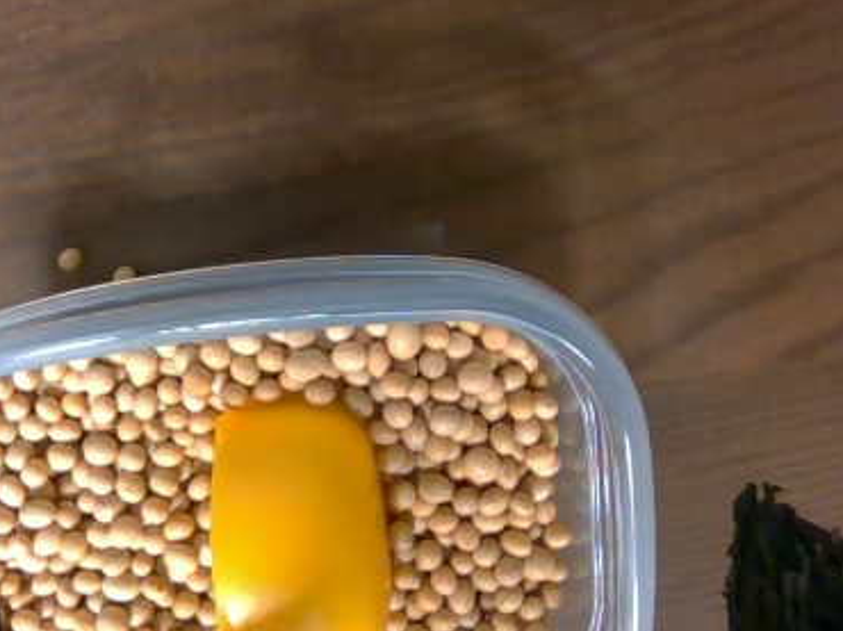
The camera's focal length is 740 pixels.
**Question:** Measured only along the gripper's pointing direction, how far away from the fingertips is the yellow scoop? Measure in centimetres.
**Answer:** about 5cm

**Question:** Gripper aimed at the yellow scoop, within 1.9cm?
**Answer:** nope

